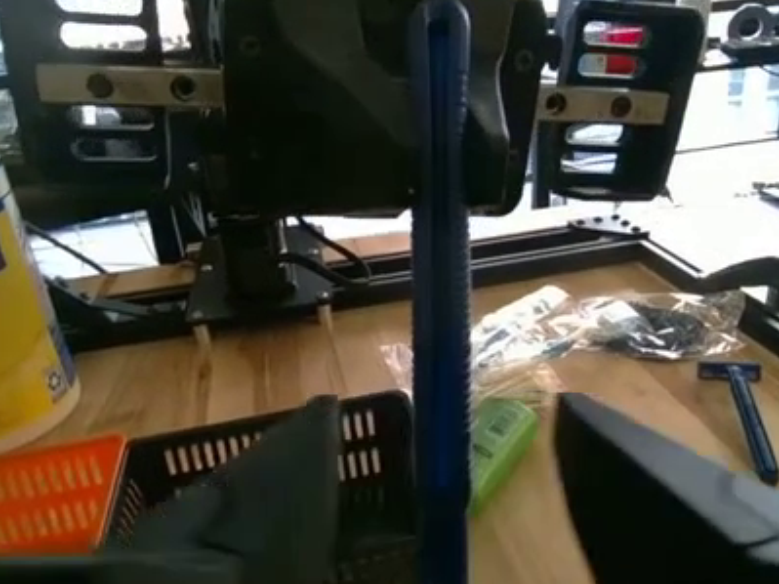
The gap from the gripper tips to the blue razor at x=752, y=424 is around 33 centimetres.
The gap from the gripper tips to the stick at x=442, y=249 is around 3 centimetres.
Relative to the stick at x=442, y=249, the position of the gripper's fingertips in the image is lower.
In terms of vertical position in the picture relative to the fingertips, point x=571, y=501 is further down.
